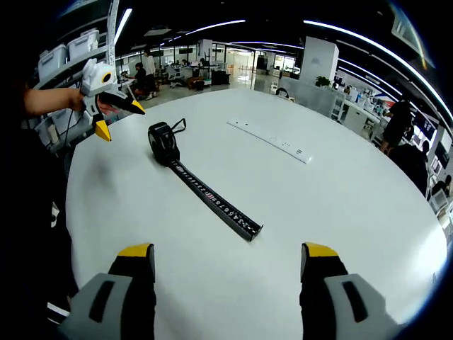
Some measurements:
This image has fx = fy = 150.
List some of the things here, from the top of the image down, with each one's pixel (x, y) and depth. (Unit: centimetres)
1. office chair: [175, 76], 404.3 cm
2. green potted plant: [321, 81], 223.8 cm
3. black tape measure: [161, 137], 28.2 cm
4. white plastic strip: [296, 152], 38.3 cm

